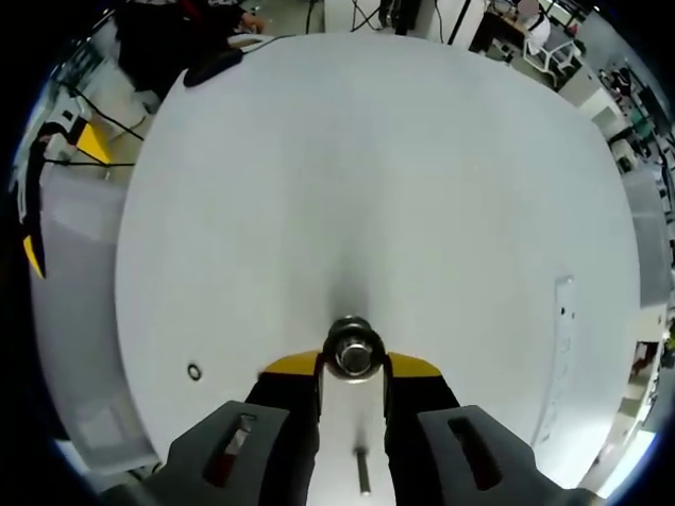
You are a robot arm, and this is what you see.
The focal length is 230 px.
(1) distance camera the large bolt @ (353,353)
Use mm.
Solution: 113 millimeters.
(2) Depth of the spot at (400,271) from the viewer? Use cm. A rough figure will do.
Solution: 18 centimeters.
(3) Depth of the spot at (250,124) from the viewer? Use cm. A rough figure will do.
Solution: 21 centimeters.
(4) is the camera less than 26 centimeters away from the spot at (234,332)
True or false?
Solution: True.
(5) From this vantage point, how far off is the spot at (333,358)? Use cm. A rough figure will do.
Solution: 11 centimeters.
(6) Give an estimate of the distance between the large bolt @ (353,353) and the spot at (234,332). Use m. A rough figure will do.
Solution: 0.12 meters.
